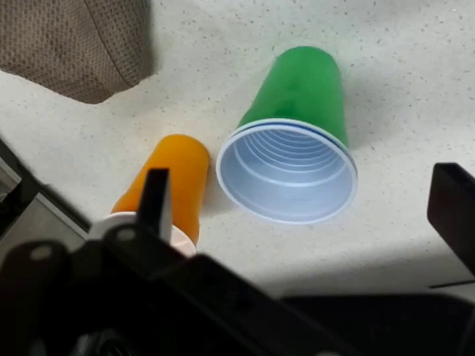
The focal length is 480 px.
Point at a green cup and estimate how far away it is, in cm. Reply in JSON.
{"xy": [286, 166], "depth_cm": 36.1}
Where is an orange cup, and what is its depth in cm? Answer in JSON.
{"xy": [181, 154], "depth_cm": 46.5}
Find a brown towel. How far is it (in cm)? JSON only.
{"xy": [61, 11], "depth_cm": 37.7}
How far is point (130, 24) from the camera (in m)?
0.386
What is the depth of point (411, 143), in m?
0.435
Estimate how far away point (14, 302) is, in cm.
9.3
